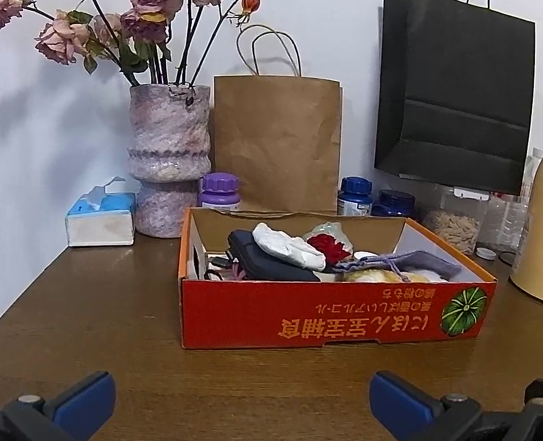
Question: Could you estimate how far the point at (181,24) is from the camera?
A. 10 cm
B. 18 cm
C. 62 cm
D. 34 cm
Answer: C

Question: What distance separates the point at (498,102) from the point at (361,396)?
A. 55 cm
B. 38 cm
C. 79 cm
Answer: A

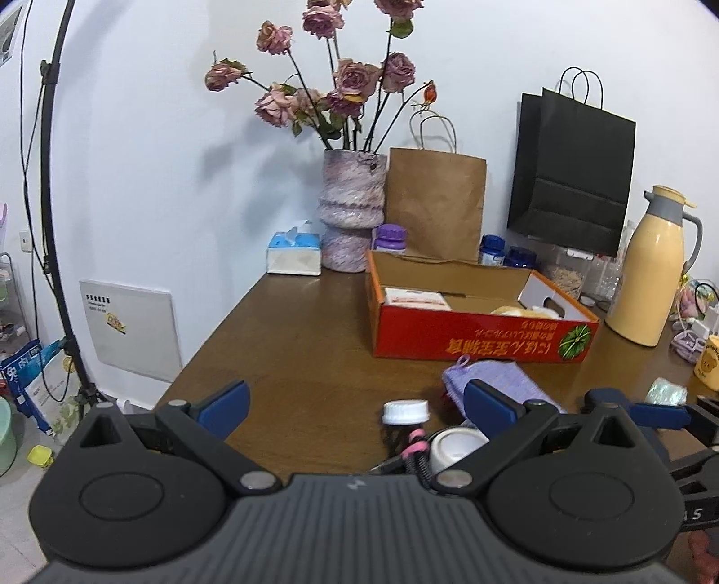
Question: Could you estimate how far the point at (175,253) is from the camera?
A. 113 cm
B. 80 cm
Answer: B

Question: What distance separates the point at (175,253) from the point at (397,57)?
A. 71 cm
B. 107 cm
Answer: A

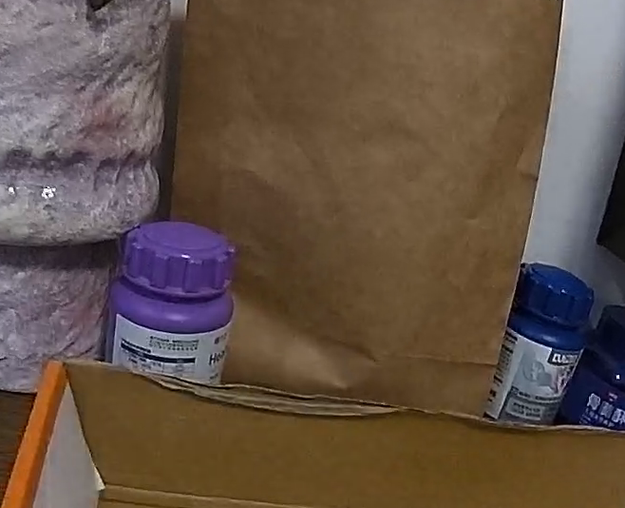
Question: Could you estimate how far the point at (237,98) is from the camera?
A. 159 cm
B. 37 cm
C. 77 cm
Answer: B

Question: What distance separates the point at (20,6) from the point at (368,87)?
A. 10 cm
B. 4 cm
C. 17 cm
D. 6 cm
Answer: C

